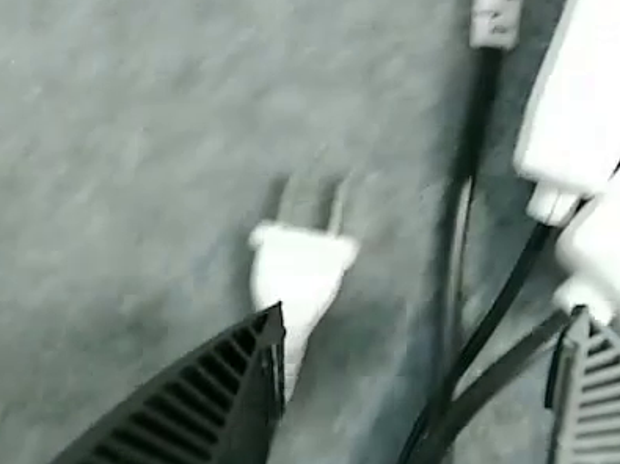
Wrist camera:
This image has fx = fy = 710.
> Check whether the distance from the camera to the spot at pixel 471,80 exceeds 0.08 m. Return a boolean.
True
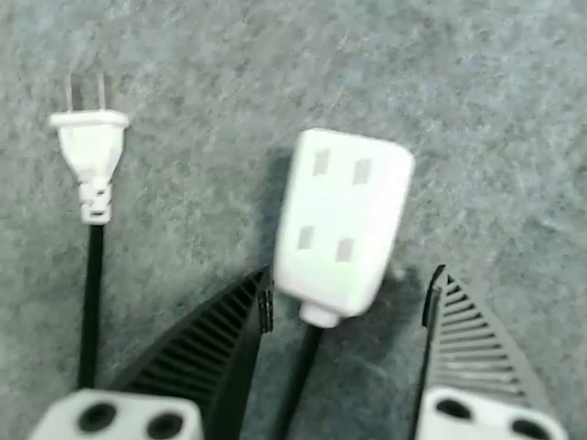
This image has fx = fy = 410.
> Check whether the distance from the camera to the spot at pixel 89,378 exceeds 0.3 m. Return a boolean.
False
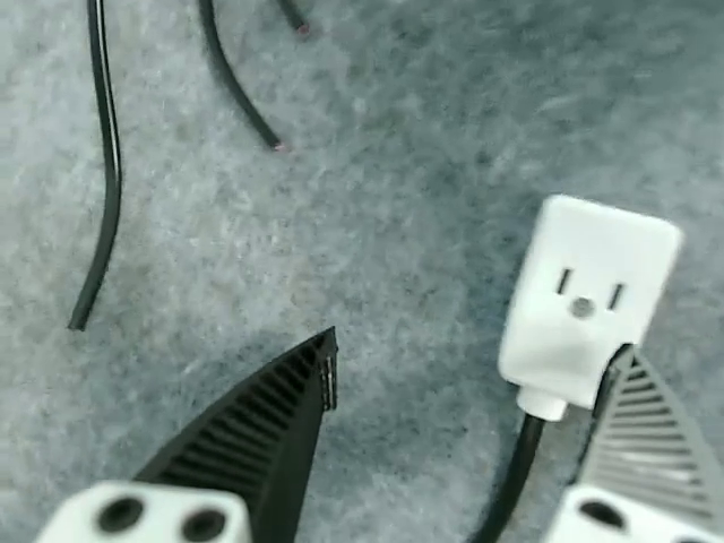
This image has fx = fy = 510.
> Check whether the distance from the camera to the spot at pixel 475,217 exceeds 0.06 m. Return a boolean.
True
